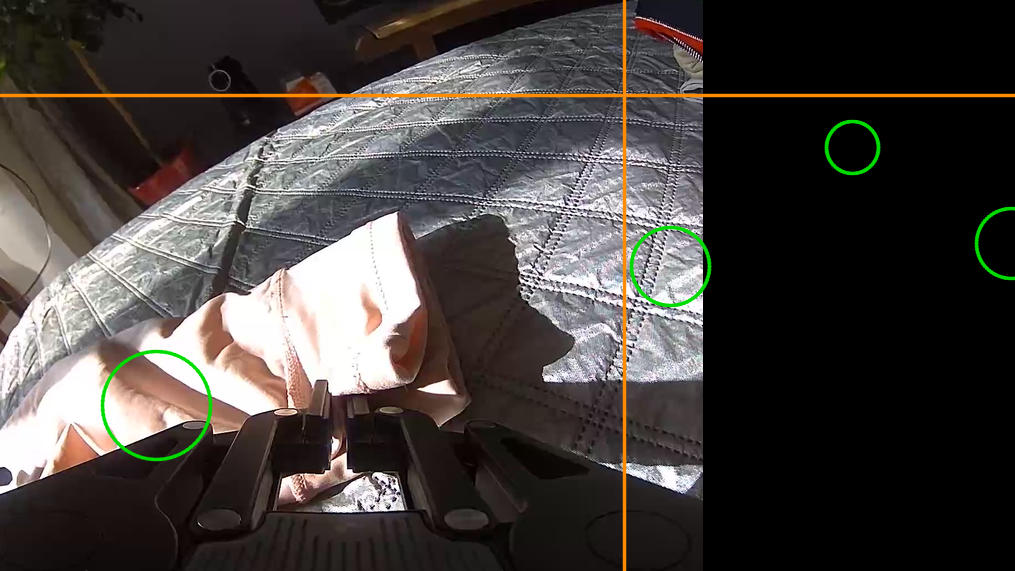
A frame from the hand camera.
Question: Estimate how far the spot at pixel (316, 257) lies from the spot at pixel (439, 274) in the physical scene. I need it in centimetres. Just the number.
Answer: 6.0

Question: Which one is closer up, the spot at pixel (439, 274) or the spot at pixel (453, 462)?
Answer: spot at pixel (453, 462)

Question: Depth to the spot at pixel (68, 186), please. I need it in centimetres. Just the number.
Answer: 103.7

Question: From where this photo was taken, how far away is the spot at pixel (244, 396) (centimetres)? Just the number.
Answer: 16.1

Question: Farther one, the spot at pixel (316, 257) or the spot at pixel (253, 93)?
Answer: spot at pixel (253, 93)

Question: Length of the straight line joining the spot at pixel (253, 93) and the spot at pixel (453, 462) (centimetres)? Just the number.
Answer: 119.0

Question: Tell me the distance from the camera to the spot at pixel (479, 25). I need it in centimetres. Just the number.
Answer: 79.5

